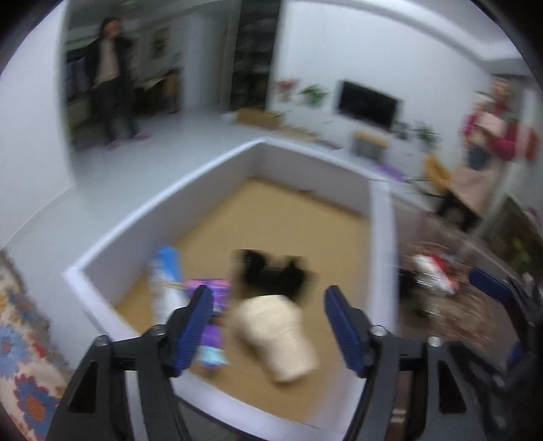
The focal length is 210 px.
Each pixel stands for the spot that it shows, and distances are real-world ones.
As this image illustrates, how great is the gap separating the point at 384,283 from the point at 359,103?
10.232ft

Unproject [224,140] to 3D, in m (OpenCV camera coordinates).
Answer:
(-0.524, -1.117, 2.325)

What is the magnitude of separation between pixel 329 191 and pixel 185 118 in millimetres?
3308

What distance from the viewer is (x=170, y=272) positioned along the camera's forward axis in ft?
0.833

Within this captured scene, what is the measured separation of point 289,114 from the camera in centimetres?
275.9

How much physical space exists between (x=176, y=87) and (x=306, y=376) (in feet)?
13.212

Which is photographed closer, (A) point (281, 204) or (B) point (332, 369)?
(B) point (332, 369)

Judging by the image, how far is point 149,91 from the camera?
254.3 cm

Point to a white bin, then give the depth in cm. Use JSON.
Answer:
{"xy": [163, 200], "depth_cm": 26.7}

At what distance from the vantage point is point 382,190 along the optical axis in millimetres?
354

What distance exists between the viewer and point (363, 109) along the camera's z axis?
2.394 meters

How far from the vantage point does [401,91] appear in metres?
1.971

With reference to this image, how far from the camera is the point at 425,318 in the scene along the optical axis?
26.2cm

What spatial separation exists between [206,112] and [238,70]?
951 millimetres

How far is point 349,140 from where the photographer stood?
101.60 inches

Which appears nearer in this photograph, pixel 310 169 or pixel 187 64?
pixel 310 169

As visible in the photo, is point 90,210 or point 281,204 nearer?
point 281,204

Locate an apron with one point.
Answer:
(474, 185)

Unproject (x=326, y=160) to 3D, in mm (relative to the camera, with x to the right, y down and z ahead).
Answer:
(123, -153, 413)

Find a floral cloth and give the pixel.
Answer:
(20, 356)

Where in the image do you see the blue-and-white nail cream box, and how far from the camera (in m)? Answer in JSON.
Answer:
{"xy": [166, 282], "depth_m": 0.240}
